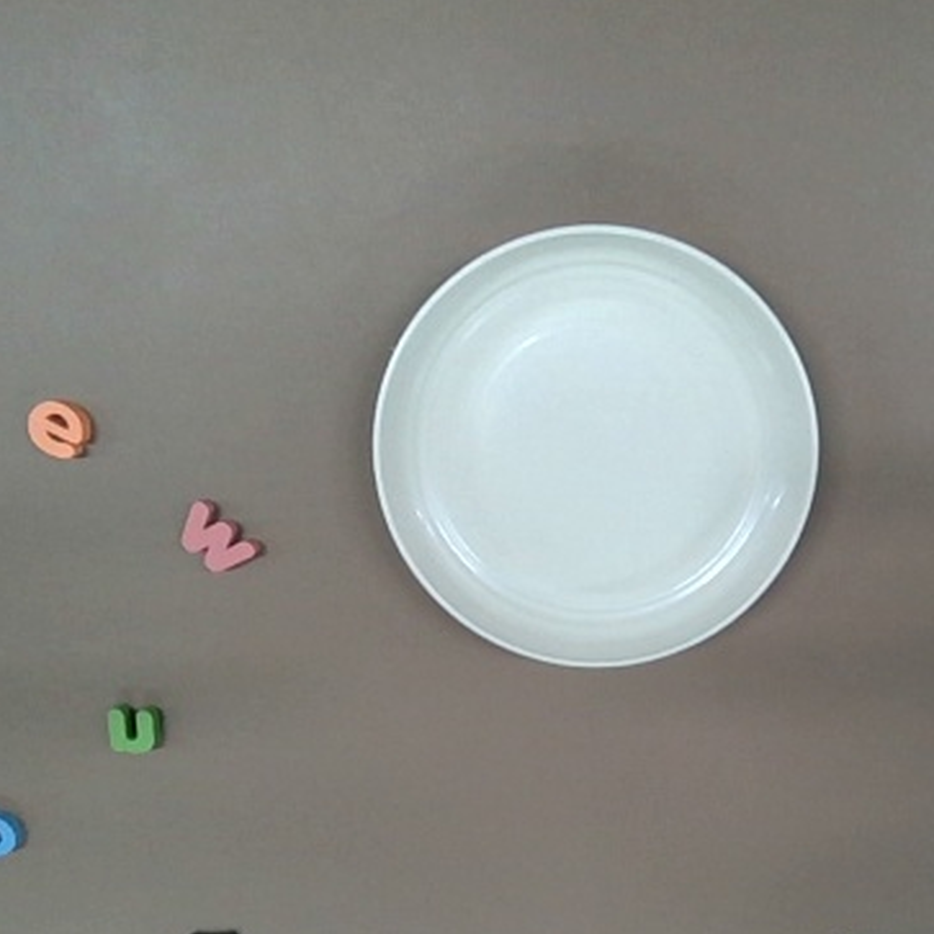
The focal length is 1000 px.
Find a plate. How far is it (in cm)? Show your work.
Position in the image: (595, 412)
Opposite edges: (374, 446), (816, 446)
Span in pixels = 816 - 374 = 442 px
Actual span ≈ 19.8 cm
Distance = focal length * actual span / span in pixels = 1000 * 19.8 / 442 = 44.8 cm
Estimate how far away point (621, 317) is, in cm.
44.3
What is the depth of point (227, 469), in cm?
47.3
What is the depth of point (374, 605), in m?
0.49
